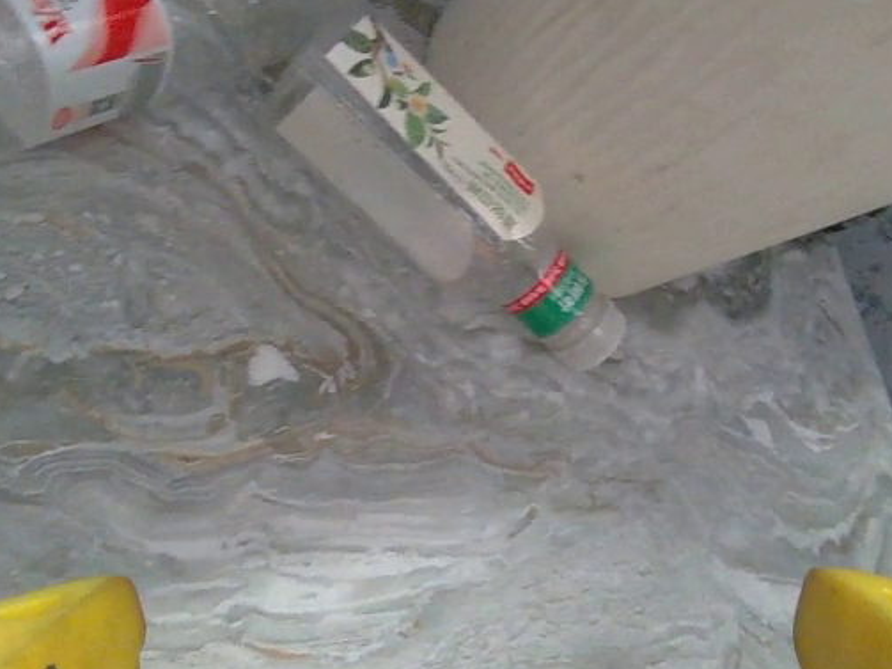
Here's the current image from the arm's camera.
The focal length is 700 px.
Operator: Not the length, the width: how wide is the bottle located at (366, 114) (centimetres)? Use a full sentence.
Robot: Side to side, the width of the bottle located at (366, 114) is about 7.0 centimetres.
Operator: Tell me the actual length of the bottle located at (366, 114). Give it in centimetres. Use a full sentence.
Robot: Judging from the image, the bottle located at (366, 114) is about 20.1 centimetres long.
Operator: Where along the depth axis is the orange-and-white label located at (89, 11), counting from the camera (centimetres)? Use a full sentence.
Robot: The distance between the camera and the orange-and-white label located at (89, 11) comes out to 22.5 centimetres.
Operator: The bottle located at (366, 114) is how far from the camera (centimetres)? Use a full sentence.
Robot: Relative to the camera, the bottle located at (366, 114) sits at a depth of 29.0 centimetres.
Operator: How far is the bottle located at (366, 114) to the orange-and-white label located at (89, 11) (centimetres)? Use a full sentence.
Robot: The distance separating the bottle located at (366, 114) and the orange-and-white label located at (89, 11) is roughly 10.5 centimetres.
